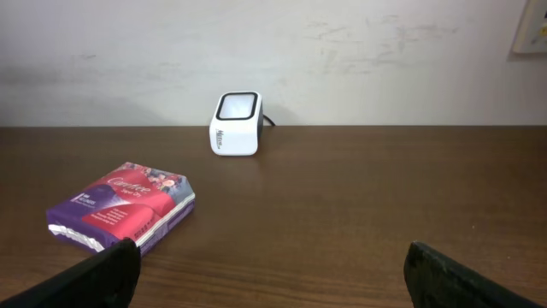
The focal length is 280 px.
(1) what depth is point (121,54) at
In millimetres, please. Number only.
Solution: 626
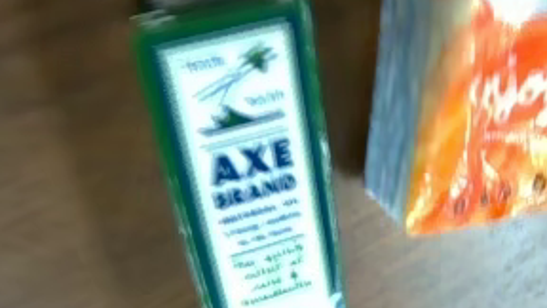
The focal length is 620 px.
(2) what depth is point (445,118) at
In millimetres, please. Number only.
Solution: 131
